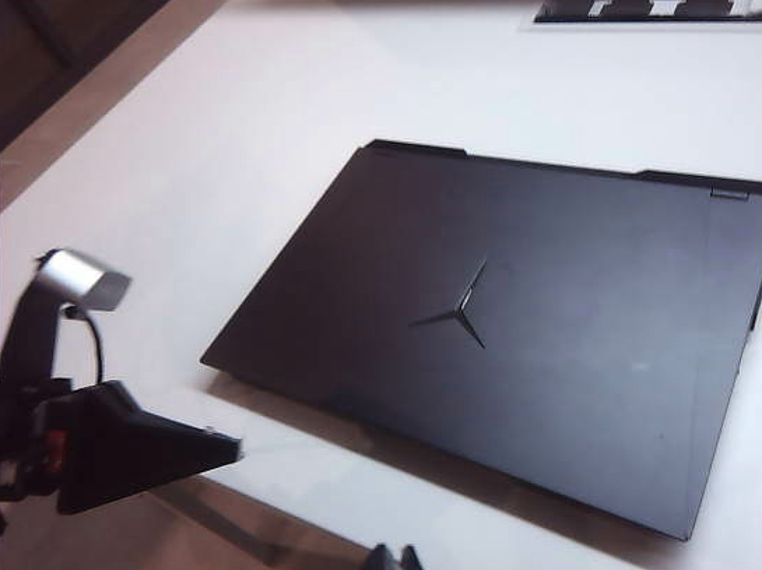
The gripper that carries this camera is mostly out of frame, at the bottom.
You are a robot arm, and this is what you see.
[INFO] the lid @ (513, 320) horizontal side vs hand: right
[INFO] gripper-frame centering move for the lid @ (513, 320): 4.6 cm to the right; 15.2 cm down
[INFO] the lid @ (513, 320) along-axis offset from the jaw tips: 29.7 cm
